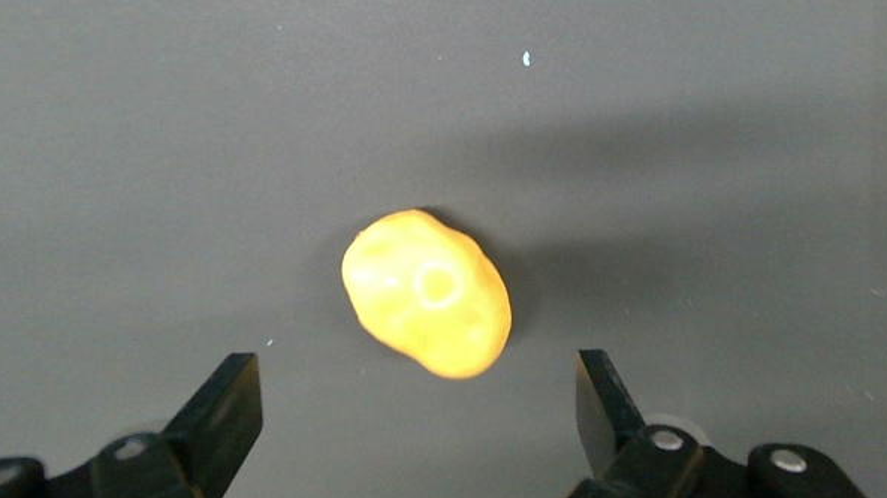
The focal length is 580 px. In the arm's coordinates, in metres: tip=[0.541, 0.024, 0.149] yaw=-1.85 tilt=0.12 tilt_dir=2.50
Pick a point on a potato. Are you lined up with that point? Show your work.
Potato: at (425, 290)
Going straight down, the gripper lands at: (445, 251)
Gap right in the image ≈ -0.009 m
Gap up in the image ≈ -0.016 m
Image right, in the arm's axes = (cos(yaw), sin(yaw)) = (cos(-1.85), sin(-1.85)) = (-0.276, -0.961)
Image up, in the arm's axes = (-sin(yaw), cos(yaw)) = (0.961, -0.276)
Move = gap right · image right + gap up · image up = -0.009 · (-0.276, -0.961) + (-0.016) · (0.961, -0.276) = (-0.013, 0.013) m
New position = tip + move = (0.541, 0.024) + (-0.013, 0.013) = (0.528, 0.037) m
Distance to move = √((-0.013)² + 0.013²) = 0.018 m
Lined up (within 0.02 m)? 0.018 < 0.02, so yes
